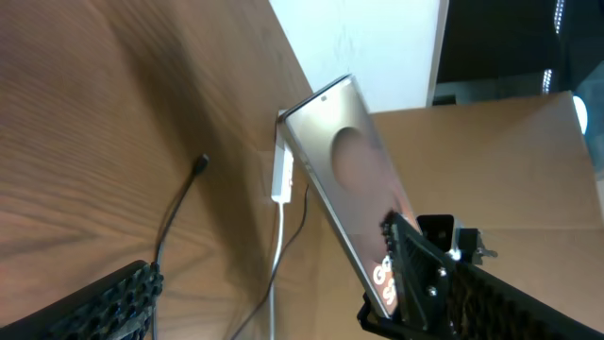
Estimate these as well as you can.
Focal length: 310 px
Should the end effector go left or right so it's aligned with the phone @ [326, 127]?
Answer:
Right.
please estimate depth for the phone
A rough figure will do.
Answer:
Around 8 inches.
